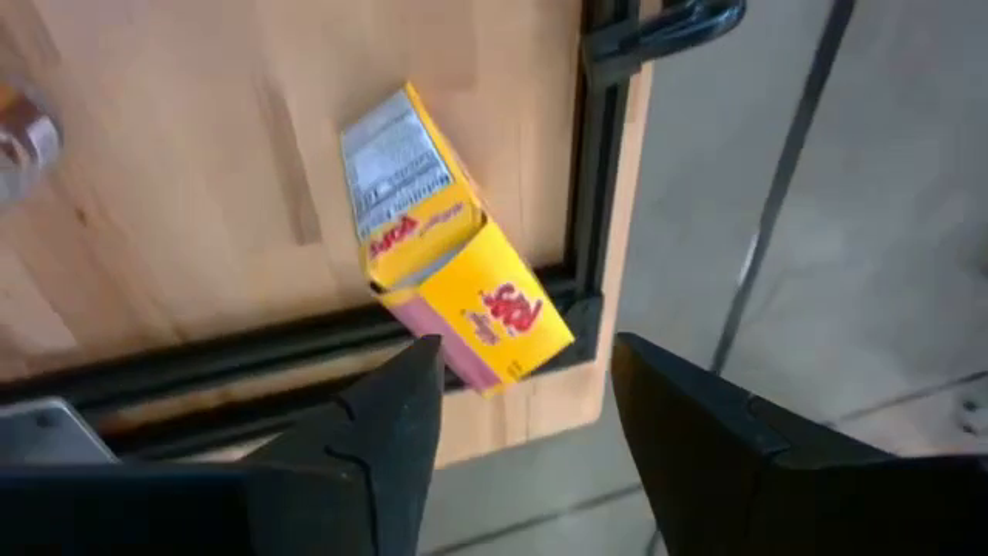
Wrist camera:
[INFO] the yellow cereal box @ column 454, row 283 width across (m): 0.038
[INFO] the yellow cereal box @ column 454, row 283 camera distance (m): 0.142
